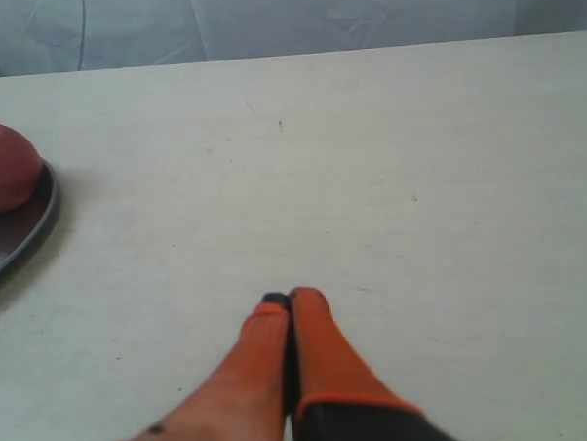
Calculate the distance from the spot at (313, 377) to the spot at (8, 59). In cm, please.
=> 97.6 cm
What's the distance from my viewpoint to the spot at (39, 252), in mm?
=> 394 mm
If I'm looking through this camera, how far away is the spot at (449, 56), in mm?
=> 571 mm
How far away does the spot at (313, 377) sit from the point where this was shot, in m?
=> 0.080 m
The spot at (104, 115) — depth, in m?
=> 0.566 m
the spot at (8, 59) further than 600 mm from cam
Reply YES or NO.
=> YES
